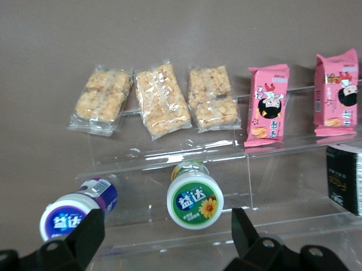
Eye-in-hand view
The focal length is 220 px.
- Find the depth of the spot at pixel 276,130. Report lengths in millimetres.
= 311
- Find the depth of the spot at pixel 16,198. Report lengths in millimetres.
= 377
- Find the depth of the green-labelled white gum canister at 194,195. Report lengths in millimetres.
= 209
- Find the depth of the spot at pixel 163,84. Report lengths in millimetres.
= 336
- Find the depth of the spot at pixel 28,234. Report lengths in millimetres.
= 382
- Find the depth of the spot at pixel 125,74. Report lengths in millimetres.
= 347
